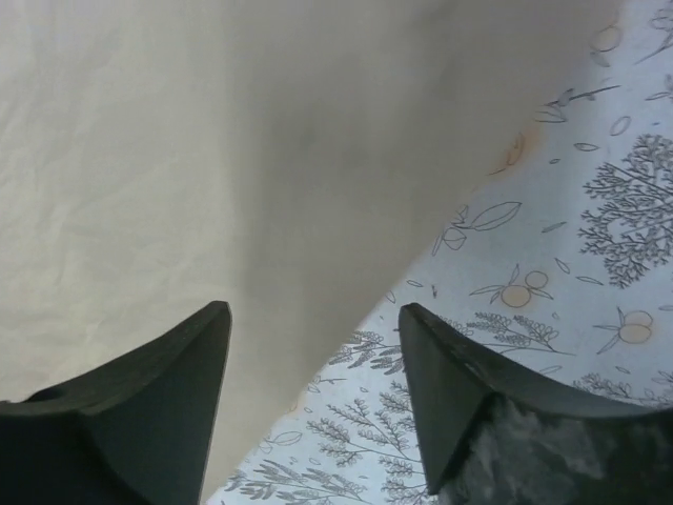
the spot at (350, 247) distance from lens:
20 cm
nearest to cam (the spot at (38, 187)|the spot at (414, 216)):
the spot at (414, 216)
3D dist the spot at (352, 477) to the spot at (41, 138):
25 cm
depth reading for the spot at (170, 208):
22 cm
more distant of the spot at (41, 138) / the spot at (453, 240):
the spot at (41, 138)
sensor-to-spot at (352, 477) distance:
26 cm
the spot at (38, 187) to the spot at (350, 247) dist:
17 cm
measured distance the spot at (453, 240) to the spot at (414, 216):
2 cm
